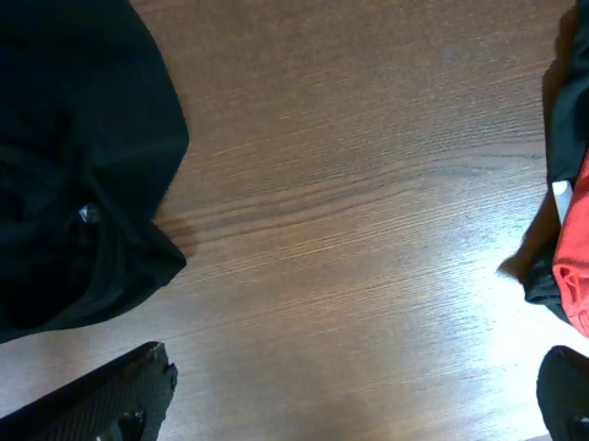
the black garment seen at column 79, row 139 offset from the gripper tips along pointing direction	201 mm
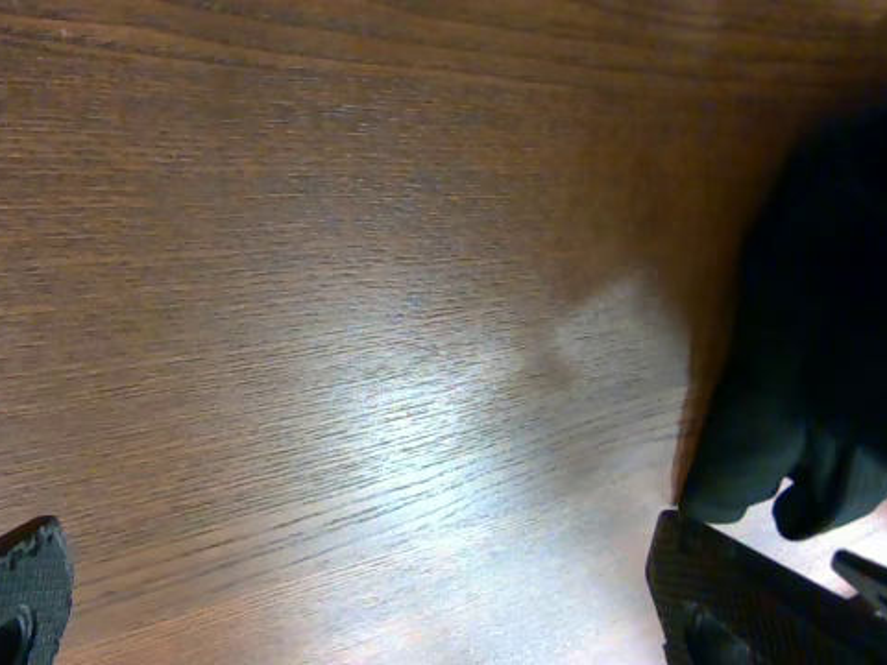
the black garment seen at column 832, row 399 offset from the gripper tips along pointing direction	144 mm
